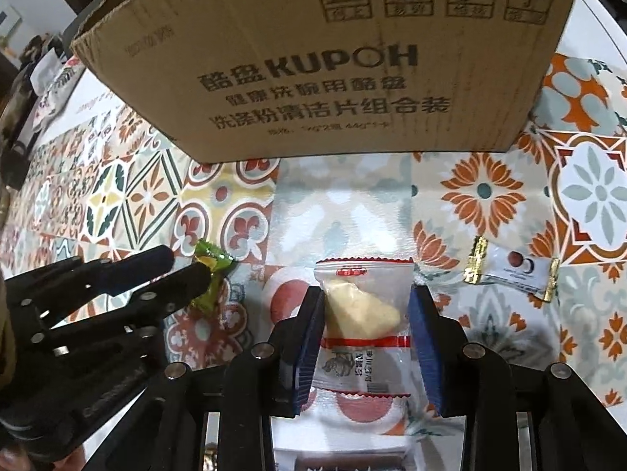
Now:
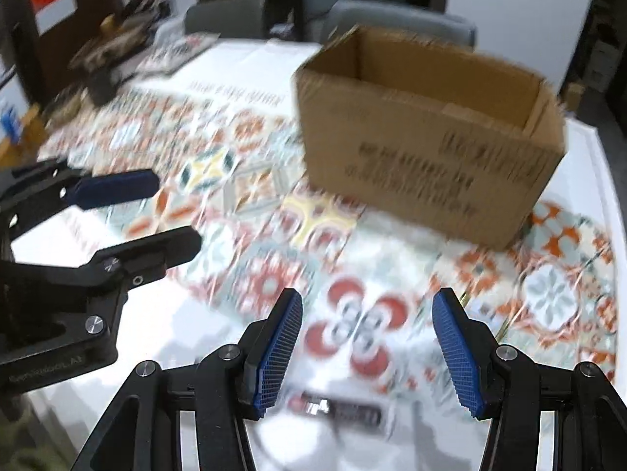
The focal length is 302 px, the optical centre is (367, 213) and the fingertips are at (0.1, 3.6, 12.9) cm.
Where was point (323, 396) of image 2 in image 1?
[323, 460]
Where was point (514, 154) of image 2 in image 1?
out of view
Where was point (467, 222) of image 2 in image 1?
[439, 123]
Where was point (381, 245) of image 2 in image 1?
[320, 206]
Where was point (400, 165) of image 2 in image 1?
[275, 80]
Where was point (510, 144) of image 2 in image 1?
out of view
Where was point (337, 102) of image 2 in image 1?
[128, 37]
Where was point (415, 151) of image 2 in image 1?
[282, 44]
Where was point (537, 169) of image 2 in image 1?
out of view
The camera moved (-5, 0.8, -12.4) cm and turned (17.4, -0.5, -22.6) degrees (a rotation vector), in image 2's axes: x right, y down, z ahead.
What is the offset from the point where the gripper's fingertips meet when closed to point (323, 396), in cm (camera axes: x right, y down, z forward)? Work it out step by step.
In image 1: (323, 460)
Lens distortion: too large to triangulate
Estimated depth ≈ 21.4 cm
Right of the camera ≈ -3.6 cm
Down from the camera ≈ 15.1 cm
From the fingertips = (right, down, depth) − fingertips = (-3.6, 15.1, 21.4) − (0.1, 3.6, 12.9) = (-3.7, 11.5, 8.5) cm
Between the fingers? no
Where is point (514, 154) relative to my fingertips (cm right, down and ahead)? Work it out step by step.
In image 1: out of view, so can't triangulate
Estimated depth ≈ 20.4 cm
Right of the camera ≈ 11.0 cm
Down from the camera ≈ -4.4 cm
From the fingertips = (right, down, depth) − fingertips = (11.0, -4.4, 20.4) − (0.1, 3.6, 12.9) = (10.9, -8.0, 7.5) cm
Between the fingers? no
